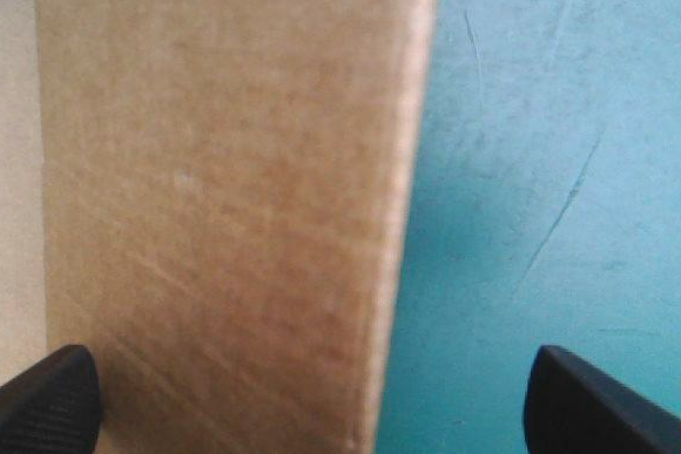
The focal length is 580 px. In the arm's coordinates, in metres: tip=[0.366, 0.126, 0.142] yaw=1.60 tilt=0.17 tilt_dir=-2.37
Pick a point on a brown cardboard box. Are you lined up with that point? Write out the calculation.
Brown cardboard box: at (230, 120)
Where the gripper would land: (310, 386)
Offset right in the picture: about -0.010 m
Offset up in the picture: about 0.055 m
Picture right, in the arm's axes = (cos(yaw), sin(yaw)) = (cos(1.60), sin(1.60)) = (-0.029, 1.000)
Picture up, in the arm's axes = (-sin(yaw), cos(yaw)) = (-1.000, -0.029)
Move = offset right * picture right + offset up * picture up = -0.010 * (-0.029, 1.000) + 0.055 * (-1.000, -0.029) = (-0.055, -0.012) m
New position = tip + move = (0.366, 0.126) + (-0.055, -0.012) = (0.311, 0.114) m
Distance to move = sqrt((-0.055)^2 + (-0.012)^2) = 0.056 m
Lined up (within 0.02 m)? 0.056 >= 0.02, so no
